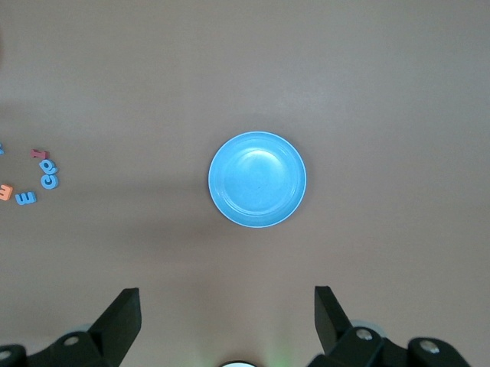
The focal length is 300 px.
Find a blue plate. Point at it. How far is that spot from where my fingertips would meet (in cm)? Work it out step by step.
Where the fingertips would meet: pixel (227, 292), depth ≈ 16.4 cm
Blue plate: pixel (257, 172), depth ≈ 61.5 cm
Forward = object depth - fingertip depth = 61.5 - 16.4 = 45.1 cm
Right of the fingertips ≈ 3.3 cm
Down from the fingertips ≈ -8.5 cm
Straight-line distance = √(forward² + right² + down²) = √(45.1² + 3.3² + (-8.5)²) = 46.0 cm
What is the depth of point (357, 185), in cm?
62.3
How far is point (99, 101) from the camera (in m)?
0.601
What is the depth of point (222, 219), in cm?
64.0
